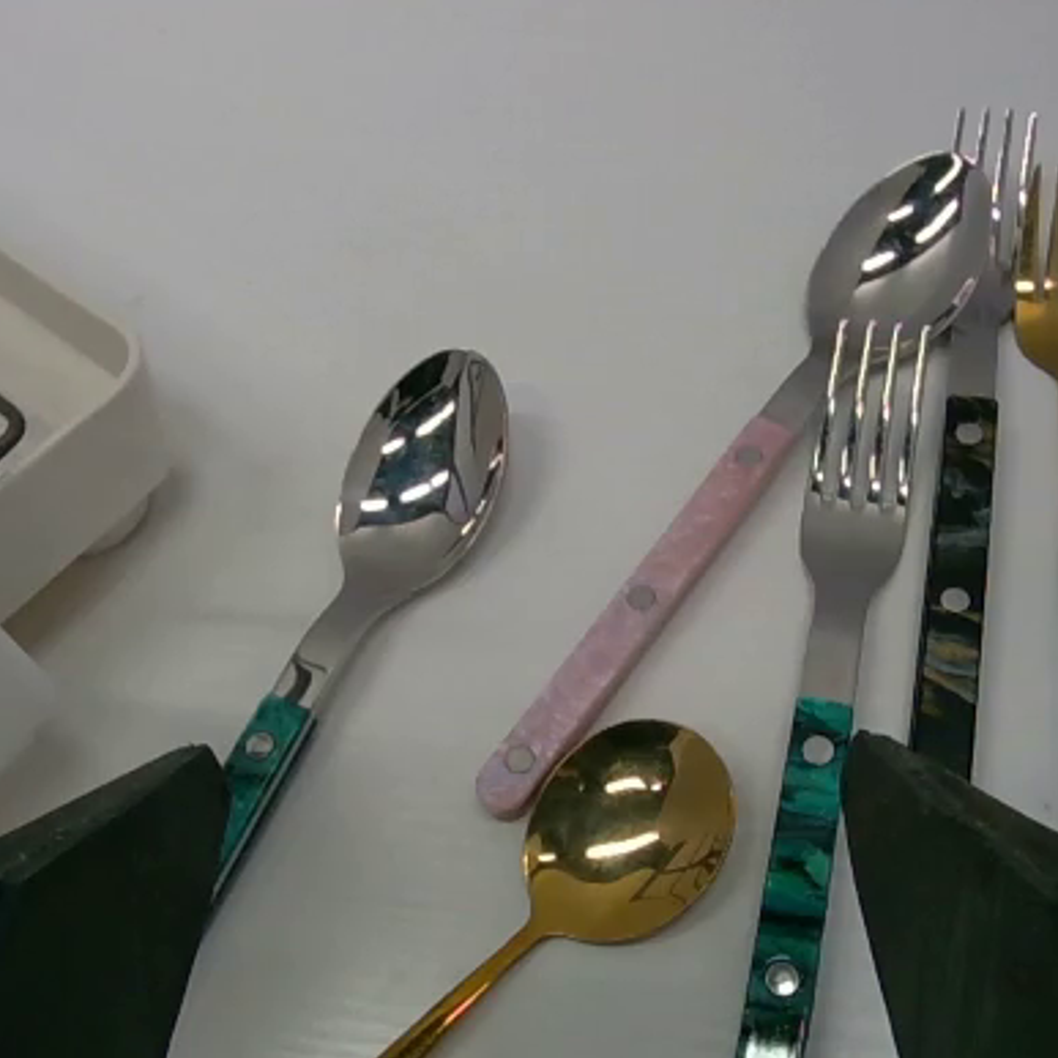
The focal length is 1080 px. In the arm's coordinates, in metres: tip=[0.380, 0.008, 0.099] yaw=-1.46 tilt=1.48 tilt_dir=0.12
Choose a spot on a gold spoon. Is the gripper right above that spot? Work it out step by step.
Gold spoon: at (616, 835)
Where the gripper would land: (582, 932)
Error right in the picture: about 0.008 m
Error up in the picture: about 0.014 m
Picture right, in the arm's axes = (cos(yaw), sin(yaw)) = (cos(-1.46), sin(-1.46)) = (0.111, -0.994)
Picture up, in the arm's axes = (-sin(yaw), cos(yaw)) = (0.994, 0.111)
Move = error right * picture right + error up * picture up = 0.008 * (0.111, -0.994) + 0.014 * (0.994, 0.111) = (0.015, -0.006) m
New position = tip + move = (0.380, 0.008) + (0.015, -0.006) = (0.395, 0.002) m
Distance to move = sqrt(0.015^2 + (-0.006)^2) = 0.016 m
Lined up (within 0.02 m)? 0.016 < 0.02, so yes
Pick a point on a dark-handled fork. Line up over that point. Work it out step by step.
Dark-handled fork: at (966, 512)
Where the gripper would land: (582, 932)
Error right in the picture: about 0.089 m
Error up in the picture: about 0.092 m
Picture right, in the arm's axes = (cos(yaw), sin(yaw)) = (cos(-1.46), sin(-1.46)) = (0.111, -0.994)
Picture up, in the arm's axes = (-sin(yaw), cos(yaw)) = (0.994, 0.111)
Move = error right * picture right + error up * picture up = 0.089 * (0.111, -0.994) + 0.092 * (0.994, 0.111) = (0.101, -0.078) m
New position = tip + move = (0.380, 0.008) + (0.101, -0.078) = (0.481, -0.070) m
Distance to move = sqrt(0.101^2 + (-0.078)^2) = 0.128 m
Lined up already (within 0.02 m)? 0.128 >= 0.02, so no
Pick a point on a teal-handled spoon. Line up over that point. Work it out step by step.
Teal-handled spoon: at (405, 485)
Where the gripper would land: (582, 932)
Error right in the picture: about -0.037 m
Error up in the picture: about 0.099 m
Picture right, in the arm's axes = (cos(yaw), sin(yaw)) = (cos(-1.46), sin(-1.46)) = (0.111, -0.994)
Picture up, in the arm's axes = (-sin(yaw), cos(yaw)) = (0.994, 0.111)
Move = error right * picture right + error up * picture up = -0.037 * (0.111, -0.994) + 0.099 * (0.994, 0.111) = (0.094, 0.048) m
New position = tip + move = (0.380, 0.008) + (0.094, 0.048) = (0.474, 0.056) m
Distance to move = sqrt(0.094^2 + 0.048^2) = 0.106 m
Lined up already (within 0.02 m)? 0.106 >= 0.02, so no
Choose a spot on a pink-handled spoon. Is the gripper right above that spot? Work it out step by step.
Pink-handled spoon: at (785, 457)
Where the gripper would land: (582, 932)
Error right in the picture: about 0.051 m
Error up in the picture: about 0.117 m
Picture right, in the arm's axes = (cos(yaw), sin(yaw)) = (cos(-1.46), sin(-1.46)) = (0.111, -0.994)
Picture up, in the arm's axes = (-sin(yaw), cos(yaw)) = (0.994, 0.111)
Move = error right * picture right + error up * picture up = 0.051 * (0.111, -0.994) + 0.117 * (0.994, 0.111) = (0.122, -0.038) m
New position = tip + move = (0.380, 0.008) + (0.122, -0.038) = (0.502, -0.030) m
Distance to move = sqrt(0.122^2 + (-0.038)^2) = 0.128 m
Lined up (within 0.02 m)? 0.128 >= 0.02, so no
